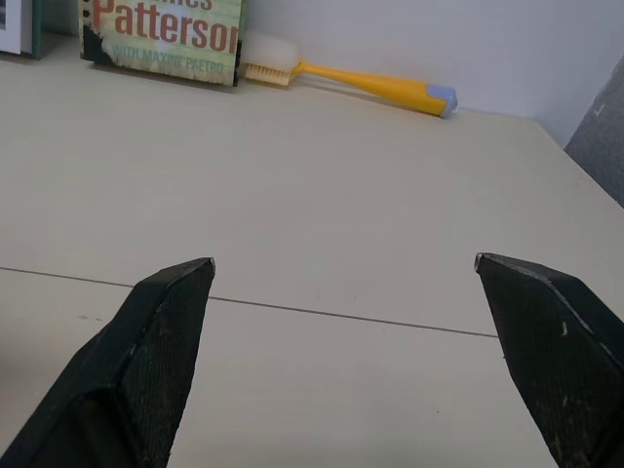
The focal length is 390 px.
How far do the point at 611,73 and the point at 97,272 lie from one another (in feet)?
2.14

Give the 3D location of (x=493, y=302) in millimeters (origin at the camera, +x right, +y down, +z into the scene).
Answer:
(46, 17, 93)

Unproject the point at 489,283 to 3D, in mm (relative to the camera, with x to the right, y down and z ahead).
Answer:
(46, 12, 95)

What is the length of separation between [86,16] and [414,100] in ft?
1.24

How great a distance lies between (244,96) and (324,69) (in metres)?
0.11

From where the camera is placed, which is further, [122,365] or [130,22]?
[130,22]

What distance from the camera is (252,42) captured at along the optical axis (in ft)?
1.46

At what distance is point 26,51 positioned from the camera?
15.41 inches

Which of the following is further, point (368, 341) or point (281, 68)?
point (281, 68)

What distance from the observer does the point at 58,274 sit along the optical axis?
0.640 ft

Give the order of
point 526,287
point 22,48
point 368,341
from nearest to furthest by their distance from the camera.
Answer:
point 526,287 → point 368,341 → point 22,48

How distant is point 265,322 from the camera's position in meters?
0.19

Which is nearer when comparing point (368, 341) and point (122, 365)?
point (122, 365)

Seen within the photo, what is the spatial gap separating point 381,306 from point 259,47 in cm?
36.1

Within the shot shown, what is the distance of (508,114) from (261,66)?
0.36 m

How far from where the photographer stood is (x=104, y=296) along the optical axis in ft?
0.62

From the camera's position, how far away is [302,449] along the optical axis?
0.14 meters

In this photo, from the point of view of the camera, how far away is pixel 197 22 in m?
0.40

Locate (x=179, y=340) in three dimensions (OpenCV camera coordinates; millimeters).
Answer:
(-26, 21, 77)

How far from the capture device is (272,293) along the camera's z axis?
210 millimetres

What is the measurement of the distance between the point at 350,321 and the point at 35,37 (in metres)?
0.45

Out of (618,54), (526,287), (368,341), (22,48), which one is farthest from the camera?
(618,54)

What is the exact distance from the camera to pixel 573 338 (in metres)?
0.07
